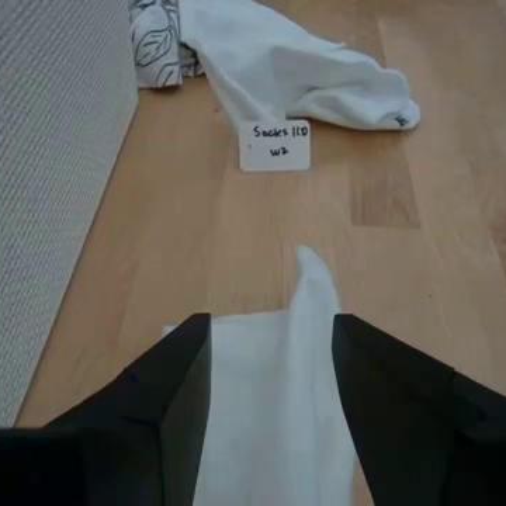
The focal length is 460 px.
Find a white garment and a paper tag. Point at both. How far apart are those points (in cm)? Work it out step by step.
White garment: pixel (283, 75), depth ≈ 32.3 cm
Paper tag: pixel (274, 141), depth ≈ 31.7 cm
Gap across the image ≈ 4.9 cm
Depth gap = 32.3 − 31.7 = 0.6 cm
Total distance = √(gap across the image² + depth gap²) = √(4.9² + 0.6²) = 4.9 cm
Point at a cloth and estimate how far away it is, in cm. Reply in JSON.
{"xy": [277, 457], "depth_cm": 18.6}
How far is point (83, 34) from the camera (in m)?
0.25
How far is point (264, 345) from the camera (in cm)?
22.9
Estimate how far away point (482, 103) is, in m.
0.36
